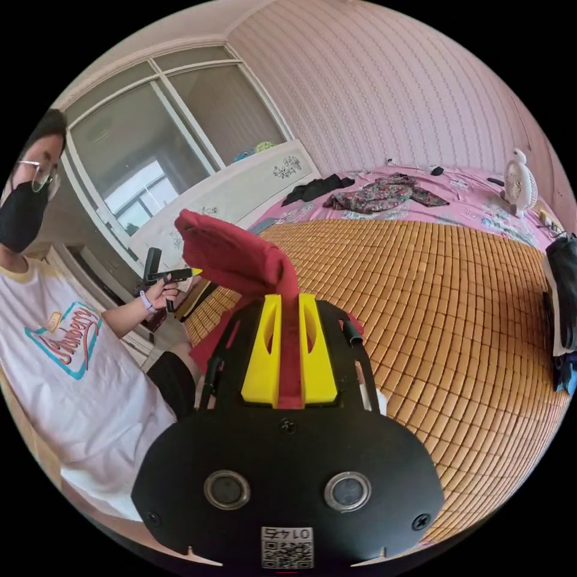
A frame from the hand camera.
[request] What's farther from the viewpoint: the spot at pixel column 265, row 199 or the spot at pixel column 407, row 295?
[reply] My answer is the spot at pixel column 265, row 199.
[request] What distance is the spot at pixel column 380, row 345 from the camera at in centimeters?
[reply] 32.0 centimetres, roughly.
[request] Tell me the distance between the camera and the spot at pixel column 366, row 425. (in centimeters)
[reply] The spot at pixel column 366, row 425 sits about 4.2 centimetres away.
[request] Check which of the spot at pixel column 392, row 280 and the spot at pixel column 403, row 212 is farther from the camera.
[reply] The spot at pixel column 403, row 212, by depth.
